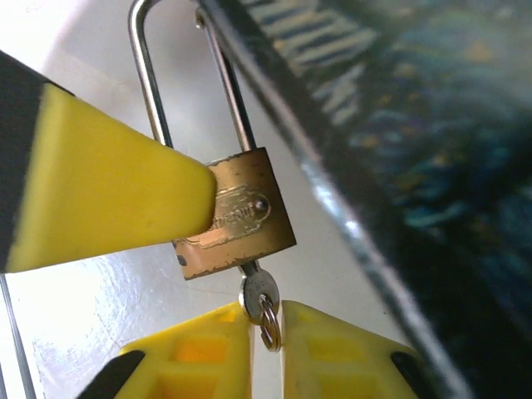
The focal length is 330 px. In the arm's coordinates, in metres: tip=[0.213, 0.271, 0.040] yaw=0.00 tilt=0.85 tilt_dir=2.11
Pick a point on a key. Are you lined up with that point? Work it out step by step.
Key: pixel (258, 293)
Going straight down, the gripper lands at: (268, 316)
Error right in the image ≈ 0.002 m
Error up in the image ≈ 0.007 m
Image right, in the arm's axes = (cos(yaw), sin(yaw)) = (cos(0.00), sin(0.00)) = (1.000, 0.000)
Image up, in the arm's axes = (-sin(yaw), cos(yaw)) = (0.000, 1.000)
Move = error right * image right + error up * image up = 0.002 * (1.000, 0.000) + 0.007 * (0.000, 1.000) = (0.002, 0.007) m
Goal = tip + move = (0.213, 0.271) + (0.002, 0.007) = (0.215, 0.278) m
Length of the move = sqrt(0.002^2 + 0.007^2) = 0.007 m
Lined up (within 0.02 m)? 0.007 < 0.02, so yes
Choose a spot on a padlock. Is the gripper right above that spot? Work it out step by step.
Padlock: pixel (237, 212)
Going straight down, the gripper lands at: (268, 316)
Error right in the image ≈ 0.005 m (measured parallel to the ground, though from here the point appears left of the landing spot)
Error up in the image ≈ 0.026 m
Image right, in the arm's axes = (cos(yaw), sin(yaw)) = (cos(0.00), sin(0.00)) = (1.000, 0.000)
Image up, in the arm's axes = (-sin(yaw), cos(yaw)) = (0.000, 1.000)
Move = error right * image right + error up * image up = 0.005 * (1.000, 0.000) + 0.026 * (0.000, 1.000) = (0.005, 0.026) m
Goal = tip + move = (0.213, 0.271) + (0.005, 0.026) = (0.218, 0.297) m
Length of the move = sqrt(0.005^2 + 0.026^2) = 0.026 m
Lined up (within 0.02 m)? 0.026 >= 0.02, so no
